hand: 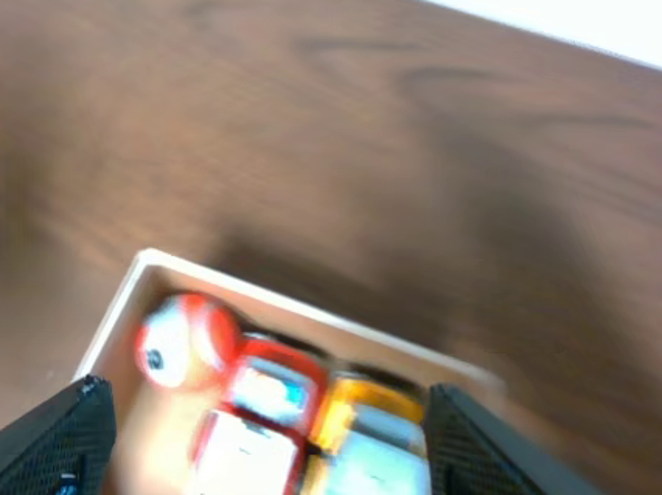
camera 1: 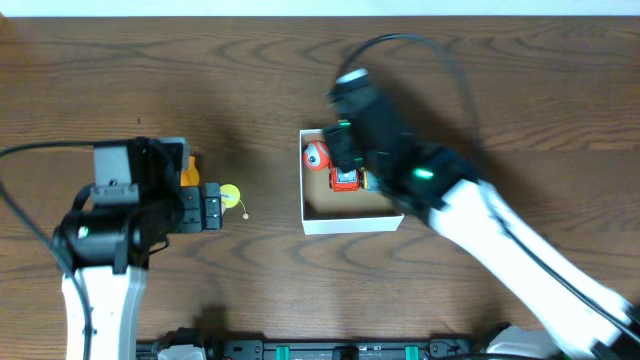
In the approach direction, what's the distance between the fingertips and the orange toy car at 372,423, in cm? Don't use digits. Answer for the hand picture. thirteen centimetres
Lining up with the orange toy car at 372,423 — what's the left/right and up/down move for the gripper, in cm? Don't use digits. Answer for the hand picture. five centimetres right, then thirteen centimetres down
